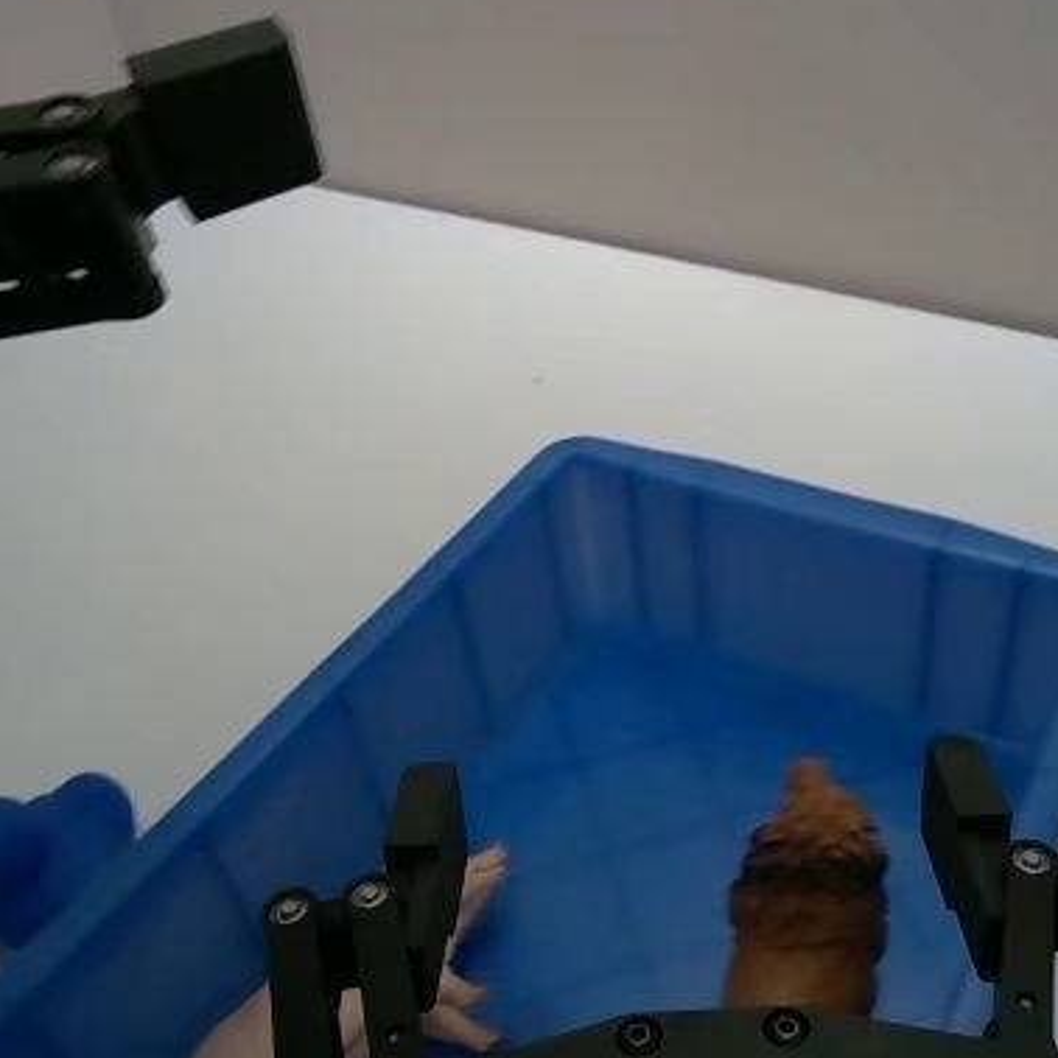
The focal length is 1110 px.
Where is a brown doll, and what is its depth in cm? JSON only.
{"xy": [810, 877], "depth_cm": 22.6}
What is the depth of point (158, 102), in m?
0.126
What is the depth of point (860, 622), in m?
0.323
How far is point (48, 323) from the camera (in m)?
0.125
